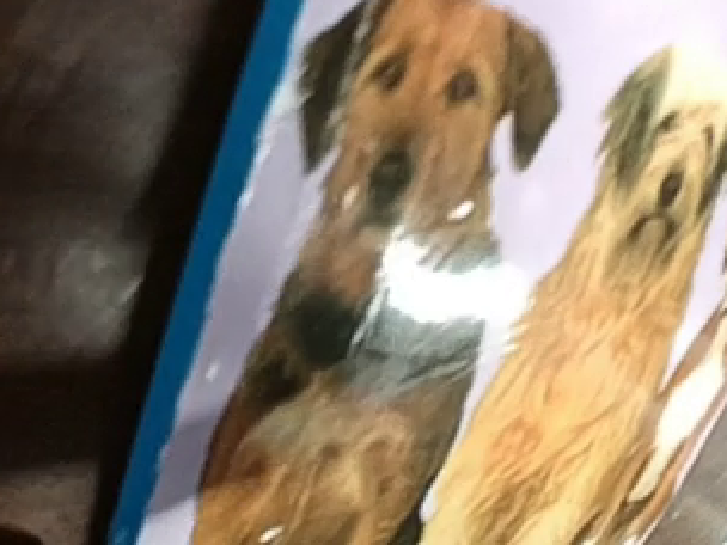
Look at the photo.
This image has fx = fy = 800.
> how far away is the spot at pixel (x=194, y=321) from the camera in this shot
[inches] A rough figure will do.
Approximately 3 inches.
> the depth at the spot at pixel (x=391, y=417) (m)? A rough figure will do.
Approximately 0.12 meters.
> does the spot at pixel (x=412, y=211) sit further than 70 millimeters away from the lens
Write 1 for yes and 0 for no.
1
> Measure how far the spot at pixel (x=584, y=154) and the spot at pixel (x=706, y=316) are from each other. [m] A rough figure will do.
Approximately 0.08 meters.
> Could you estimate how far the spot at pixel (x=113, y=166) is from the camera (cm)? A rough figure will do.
Approximately 8 centimeters.
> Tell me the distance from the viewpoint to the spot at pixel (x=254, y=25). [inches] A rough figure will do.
Approximately 3 inches.
